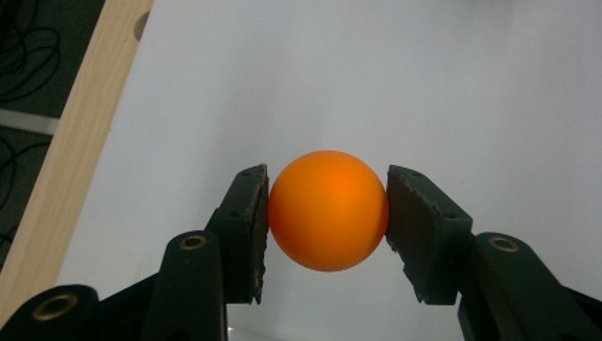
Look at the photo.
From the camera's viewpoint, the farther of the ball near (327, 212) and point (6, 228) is point (6, 228).
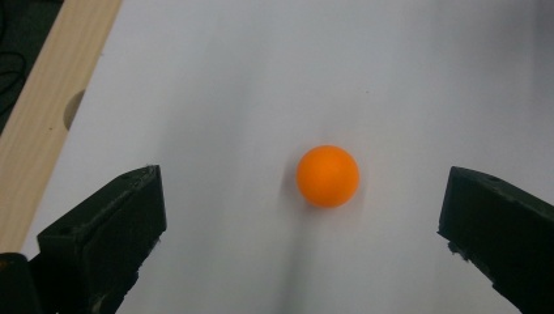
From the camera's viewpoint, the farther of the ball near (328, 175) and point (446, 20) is point (446, 20).
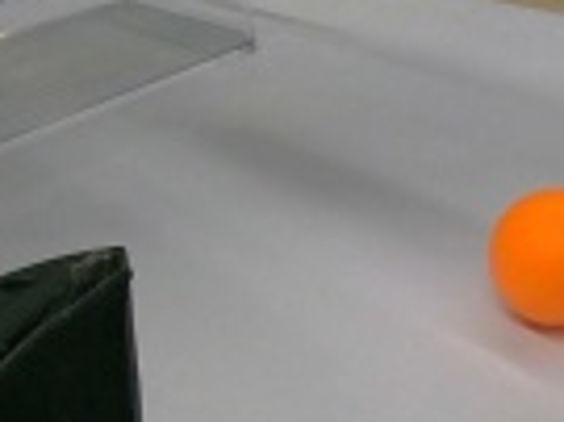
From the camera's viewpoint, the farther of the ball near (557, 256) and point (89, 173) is point (89, 173).
